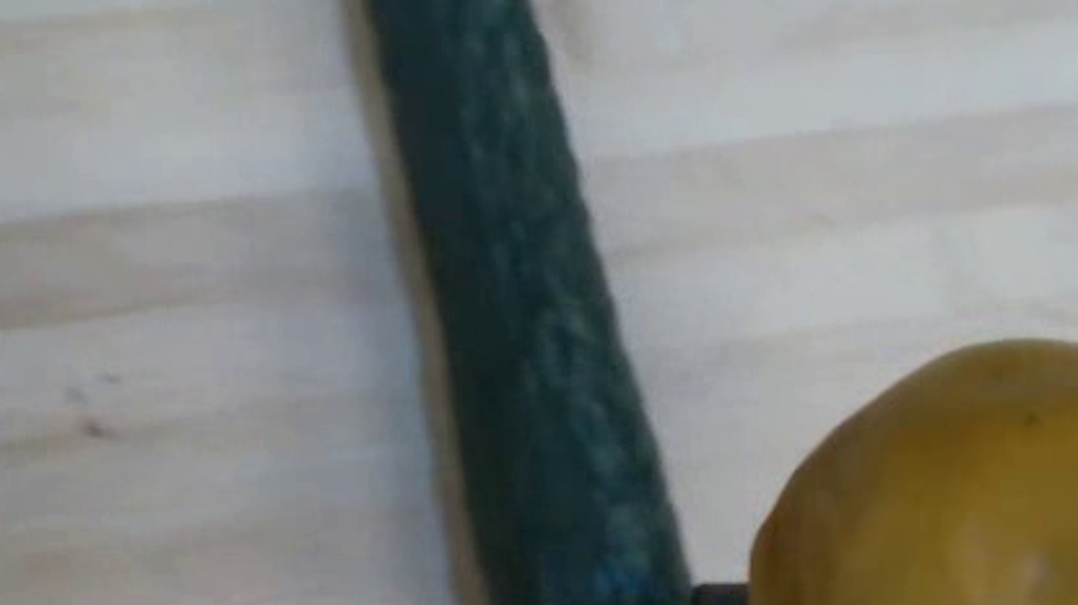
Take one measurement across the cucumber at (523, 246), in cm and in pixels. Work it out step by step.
Physical size ≈ 3.4 cm
Opposite edges: (428, 267), (590, 232)
Size in pixels = sqrt((590 - 428)^2 + (267 - 232)^2) = 166 px
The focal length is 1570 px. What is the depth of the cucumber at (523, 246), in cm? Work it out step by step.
Distance from the camera = focal length * physical size / size in pixels = 1570 * 3.4 / 166 = 32.2 cm
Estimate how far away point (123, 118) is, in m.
0.343
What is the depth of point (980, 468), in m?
0.145
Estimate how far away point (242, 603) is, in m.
0.311
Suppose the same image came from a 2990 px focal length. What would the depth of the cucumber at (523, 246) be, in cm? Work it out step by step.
Distance from the camera = focal length * physical size / size in pixels = 2990 * 3.4 / 166 = 61.2 cm
